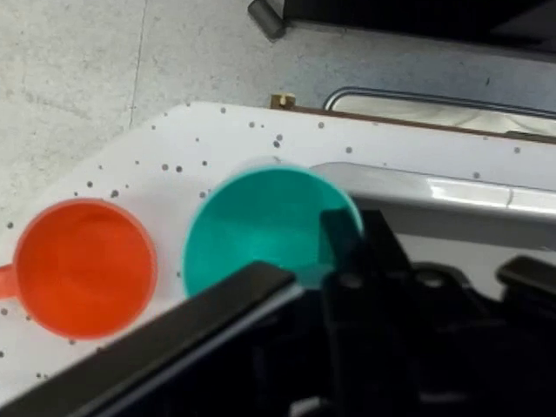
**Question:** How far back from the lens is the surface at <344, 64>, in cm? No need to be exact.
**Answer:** about 84 centimetres

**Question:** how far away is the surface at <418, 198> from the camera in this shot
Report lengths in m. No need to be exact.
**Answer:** about 0.31 metres

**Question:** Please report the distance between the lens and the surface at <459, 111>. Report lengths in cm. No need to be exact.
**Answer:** about 43 centimetres

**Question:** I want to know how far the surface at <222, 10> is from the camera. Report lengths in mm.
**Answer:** about 823 millimetres

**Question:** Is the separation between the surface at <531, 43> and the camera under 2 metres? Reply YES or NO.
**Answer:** YES

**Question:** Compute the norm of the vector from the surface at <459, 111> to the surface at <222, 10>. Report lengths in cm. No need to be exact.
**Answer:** about 48 centimetres

